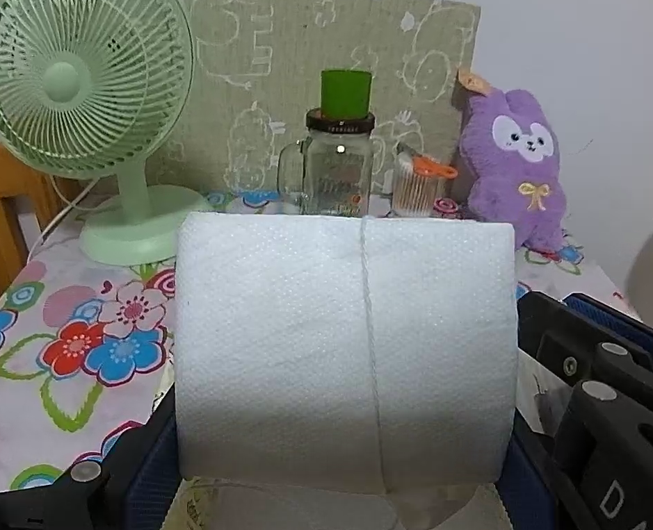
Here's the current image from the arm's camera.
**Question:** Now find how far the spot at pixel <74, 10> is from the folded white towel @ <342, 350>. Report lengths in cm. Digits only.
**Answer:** 33.9

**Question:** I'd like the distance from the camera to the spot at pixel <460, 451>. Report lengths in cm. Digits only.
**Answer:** 8.5

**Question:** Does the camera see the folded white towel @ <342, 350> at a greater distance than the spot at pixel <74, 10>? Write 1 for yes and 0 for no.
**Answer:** 0

